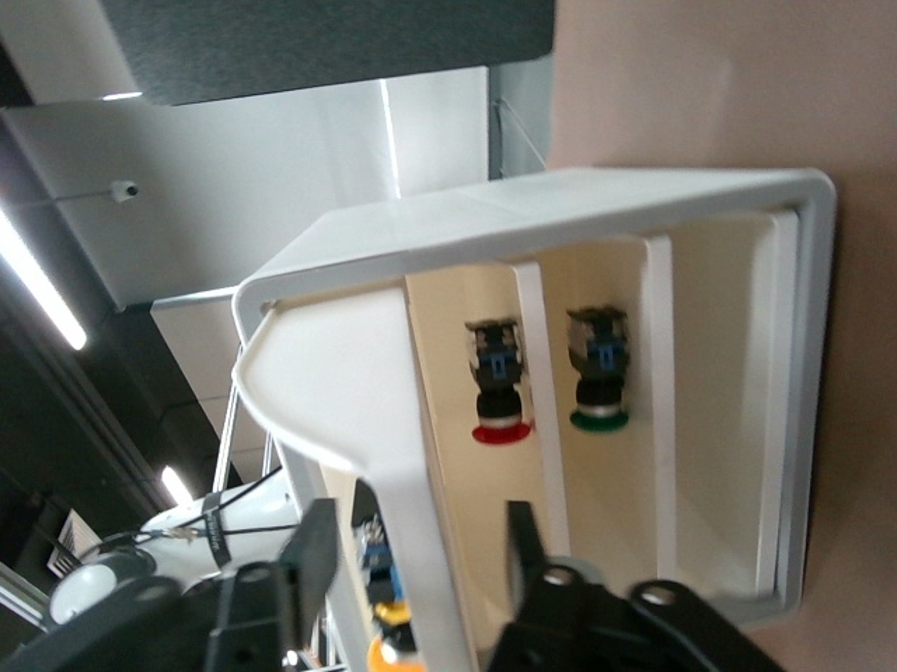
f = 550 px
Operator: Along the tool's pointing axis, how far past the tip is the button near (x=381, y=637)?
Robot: 5.5 centimeters
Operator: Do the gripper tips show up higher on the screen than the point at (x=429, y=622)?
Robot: yes
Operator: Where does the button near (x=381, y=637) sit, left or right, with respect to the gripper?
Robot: left
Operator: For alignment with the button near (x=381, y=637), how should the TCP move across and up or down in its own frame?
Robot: 1.9 centimeters to the left; 6.6 centimeters down
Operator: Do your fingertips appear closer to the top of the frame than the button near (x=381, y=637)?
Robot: yes
